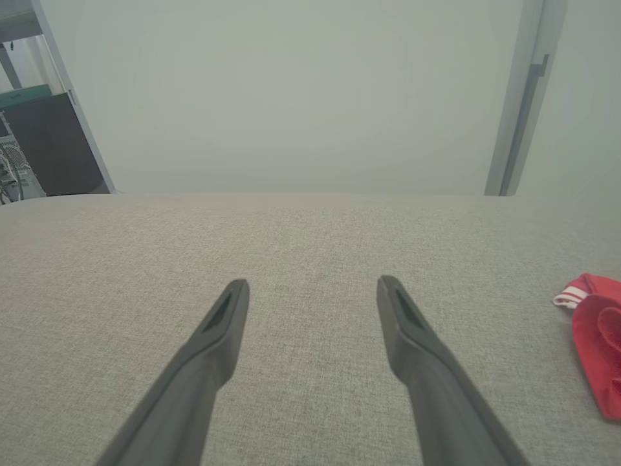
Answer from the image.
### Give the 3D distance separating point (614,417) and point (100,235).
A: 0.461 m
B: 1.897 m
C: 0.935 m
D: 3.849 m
A

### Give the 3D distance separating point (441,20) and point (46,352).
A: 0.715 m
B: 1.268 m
A

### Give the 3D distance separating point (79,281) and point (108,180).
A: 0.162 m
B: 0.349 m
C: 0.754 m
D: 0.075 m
C

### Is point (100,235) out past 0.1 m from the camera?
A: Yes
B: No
A

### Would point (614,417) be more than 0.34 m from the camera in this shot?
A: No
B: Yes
A

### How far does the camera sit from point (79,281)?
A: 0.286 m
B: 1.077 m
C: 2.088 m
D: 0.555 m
A

